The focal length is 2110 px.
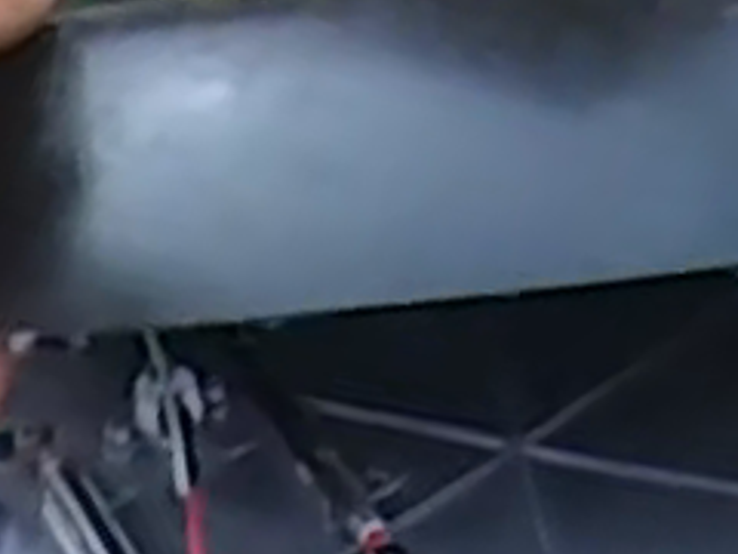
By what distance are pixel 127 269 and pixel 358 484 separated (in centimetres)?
13.0

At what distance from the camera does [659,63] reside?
34.1 centimetres

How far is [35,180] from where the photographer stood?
1.215 ft

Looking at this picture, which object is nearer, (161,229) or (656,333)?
(161,229)

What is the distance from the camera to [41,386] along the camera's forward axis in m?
0.496

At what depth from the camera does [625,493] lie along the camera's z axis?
1.518 ft

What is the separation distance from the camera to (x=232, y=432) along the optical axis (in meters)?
0.480

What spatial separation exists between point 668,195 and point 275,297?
66 mm

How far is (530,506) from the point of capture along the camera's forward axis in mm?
463

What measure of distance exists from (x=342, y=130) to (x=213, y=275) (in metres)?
0.032

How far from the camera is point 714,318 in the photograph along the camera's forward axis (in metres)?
0.502

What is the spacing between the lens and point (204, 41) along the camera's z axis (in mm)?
362

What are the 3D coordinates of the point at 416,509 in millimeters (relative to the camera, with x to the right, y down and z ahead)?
(10, 51, 464)

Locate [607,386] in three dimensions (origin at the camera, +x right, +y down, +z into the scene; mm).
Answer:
(56, 26, 491)

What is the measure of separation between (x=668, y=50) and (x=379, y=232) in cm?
5.6

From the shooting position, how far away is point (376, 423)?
48.5 cm

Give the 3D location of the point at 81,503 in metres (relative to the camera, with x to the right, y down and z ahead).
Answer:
(-0.063, 0.050, 0.473)

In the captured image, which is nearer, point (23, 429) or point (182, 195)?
point (182, 195)

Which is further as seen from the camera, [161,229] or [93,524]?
[93,524]

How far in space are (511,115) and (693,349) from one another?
170mm

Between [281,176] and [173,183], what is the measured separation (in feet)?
0.063
